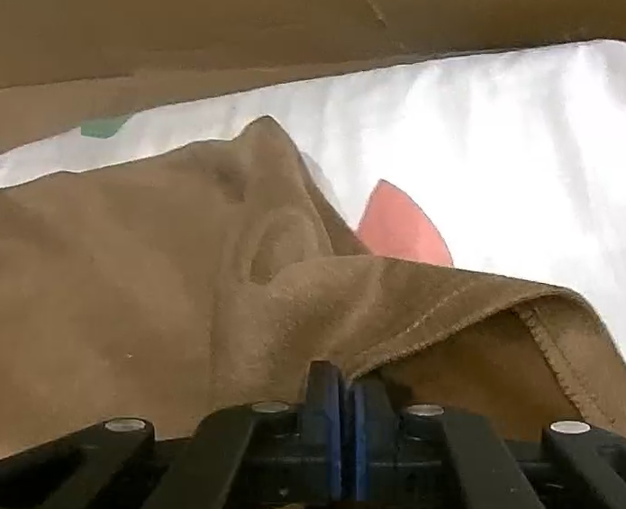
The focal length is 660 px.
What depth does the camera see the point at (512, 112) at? About 0.211 m from the camera.
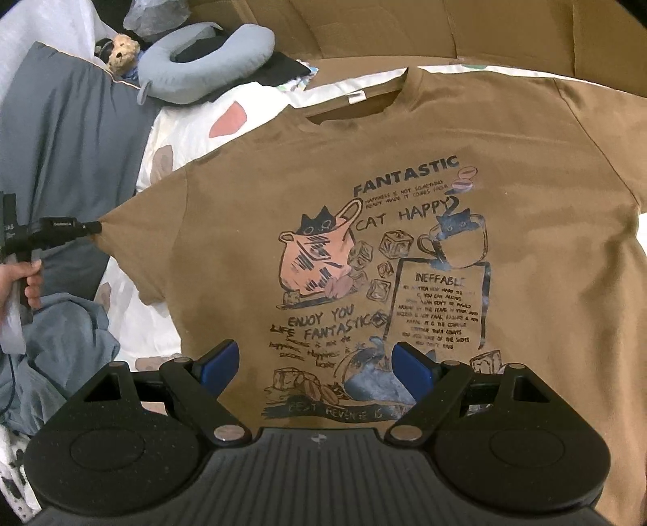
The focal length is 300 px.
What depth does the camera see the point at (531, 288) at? About 0.200 m from the camera.
